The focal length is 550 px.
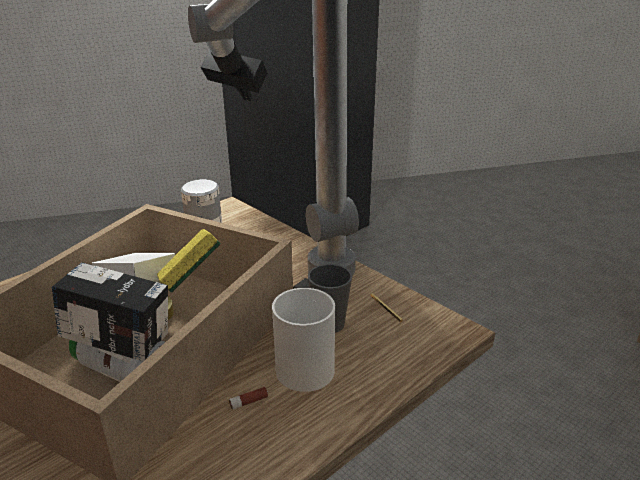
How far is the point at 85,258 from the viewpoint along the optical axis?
2.802 feet

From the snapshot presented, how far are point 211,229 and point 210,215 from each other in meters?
0.163

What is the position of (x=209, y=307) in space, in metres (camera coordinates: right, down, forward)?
(-0.143, 0.087, 0.704)

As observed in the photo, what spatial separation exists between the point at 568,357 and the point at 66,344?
1.858 meters

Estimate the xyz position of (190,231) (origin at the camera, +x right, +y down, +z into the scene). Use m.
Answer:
(-0.222, -0.015, 0.933)

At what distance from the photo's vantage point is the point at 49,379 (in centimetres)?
58.8

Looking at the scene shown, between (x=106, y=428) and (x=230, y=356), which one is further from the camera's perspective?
(x=230, y=356)

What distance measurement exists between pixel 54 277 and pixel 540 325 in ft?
6.463

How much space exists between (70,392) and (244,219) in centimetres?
65.2

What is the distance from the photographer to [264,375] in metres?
0.767

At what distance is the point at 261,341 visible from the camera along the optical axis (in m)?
0.830

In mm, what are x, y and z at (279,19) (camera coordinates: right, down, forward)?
(-157, -853, 2129)

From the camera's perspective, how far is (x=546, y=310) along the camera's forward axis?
7.757ft

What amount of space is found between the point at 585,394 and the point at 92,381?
174.3 centimetres

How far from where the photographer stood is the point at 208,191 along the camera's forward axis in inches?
41.13

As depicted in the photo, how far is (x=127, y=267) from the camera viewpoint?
79.4 cm

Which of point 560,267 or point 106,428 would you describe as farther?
point 560,267

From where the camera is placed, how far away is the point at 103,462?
1.947ft

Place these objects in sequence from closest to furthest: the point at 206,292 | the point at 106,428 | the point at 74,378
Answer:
1. the point at 106,428
2. the point at 74,378
3. the point at 206,292

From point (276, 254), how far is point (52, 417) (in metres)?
0.368

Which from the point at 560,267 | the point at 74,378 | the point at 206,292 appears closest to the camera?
the point at 74,378

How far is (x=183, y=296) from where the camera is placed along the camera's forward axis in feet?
3.040
